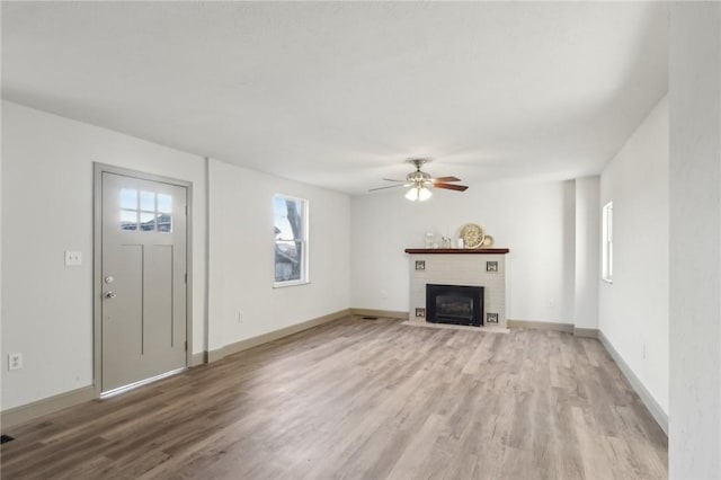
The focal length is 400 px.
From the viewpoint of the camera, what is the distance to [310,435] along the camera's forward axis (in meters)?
2.76

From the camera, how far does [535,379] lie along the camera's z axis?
13.0ft

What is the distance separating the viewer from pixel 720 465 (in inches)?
32.3

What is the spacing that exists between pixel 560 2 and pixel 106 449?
3574 millimetres

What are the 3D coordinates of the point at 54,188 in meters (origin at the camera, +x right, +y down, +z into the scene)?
(-2.45, -0.41, 3.19)

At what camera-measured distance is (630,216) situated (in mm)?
3756

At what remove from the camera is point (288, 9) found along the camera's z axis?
179 centimetres

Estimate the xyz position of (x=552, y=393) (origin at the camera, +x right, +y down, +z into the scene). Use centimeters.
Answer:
(172, 137, 356)

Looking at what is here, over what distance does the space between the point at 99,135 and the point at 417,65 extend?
9.51 feet

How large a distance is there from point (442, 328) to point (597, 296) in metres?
2.31

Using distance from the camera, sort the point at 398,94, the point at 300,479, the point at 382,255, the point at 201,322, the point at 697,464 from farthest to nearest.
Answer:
the point at 382,255
the point at 201,322
the point at 398,94
the point at 300,479
the point at 697,464

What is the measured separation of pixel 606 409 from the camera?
3.21 meters

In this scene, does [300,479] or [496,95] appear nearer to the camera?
[300,479]

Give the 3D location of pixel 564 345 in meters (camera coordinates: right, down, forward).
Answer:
(2.74, 1.41, 5.35)

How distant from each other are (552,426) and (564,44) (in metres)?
2.53

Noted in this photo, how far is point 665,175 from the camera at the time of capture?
280 centimetres

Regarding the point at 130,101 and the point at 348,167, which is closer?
the point at 130,101

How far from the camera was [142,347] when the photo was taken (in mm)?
3900

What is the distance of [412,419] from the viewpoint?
3.00 m

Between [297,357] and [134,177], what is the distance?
261cm

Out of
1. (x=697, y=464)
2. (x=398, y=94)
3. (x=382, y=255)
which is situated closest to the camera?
(x=697, y=464)

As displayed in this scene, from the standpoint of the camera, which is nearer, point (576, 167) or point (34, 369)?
point (34, 369)

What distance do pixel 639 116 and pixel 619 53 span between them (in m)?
1.30
